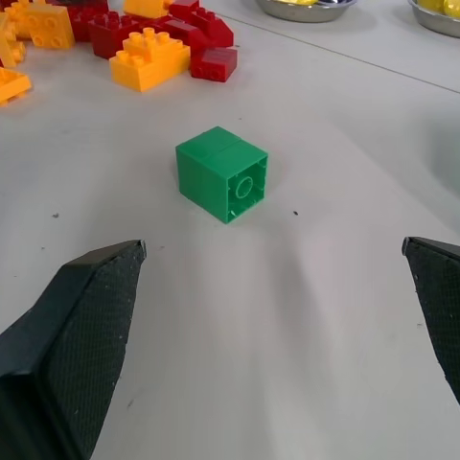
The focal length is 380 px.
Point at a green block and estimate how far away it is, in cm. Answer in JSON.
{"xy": [220, 168], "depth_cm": 18.5}
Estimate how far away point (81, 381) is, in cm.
6.6
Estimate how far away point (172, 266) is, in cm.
17.7
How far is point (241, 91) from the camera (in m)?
0.312
